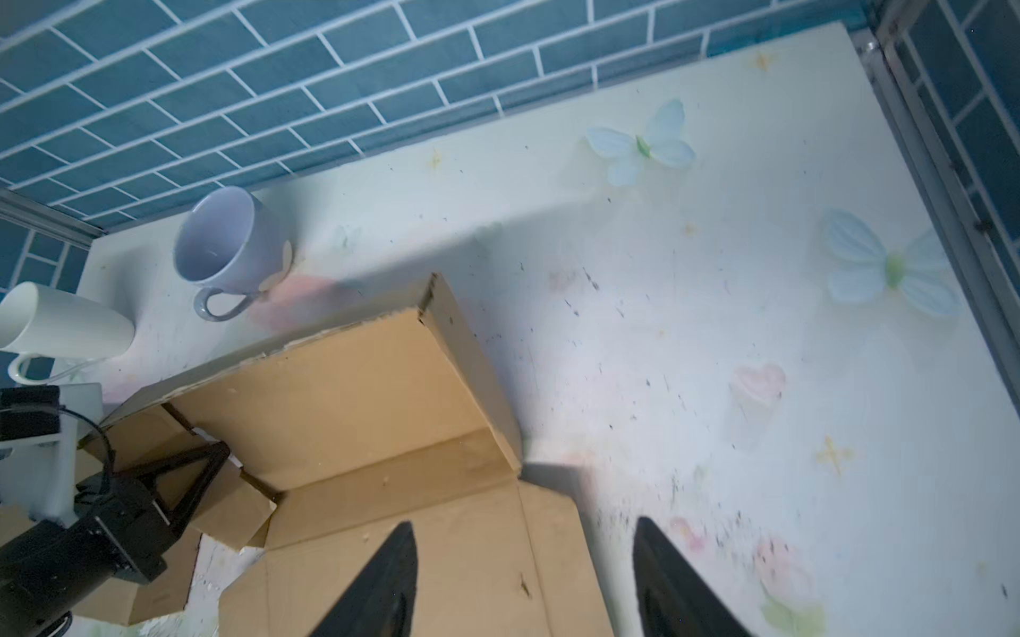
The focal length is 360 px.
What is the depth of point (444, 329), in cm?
24.0
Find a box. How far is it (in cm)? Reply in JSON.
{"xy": [363, 416], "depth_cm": 32.6}
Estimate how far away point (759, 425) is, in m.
0.293
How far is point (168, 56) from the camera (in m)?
0.397
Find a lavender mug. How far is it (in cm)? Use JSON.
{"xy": [246, 250], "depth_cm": 39.9}
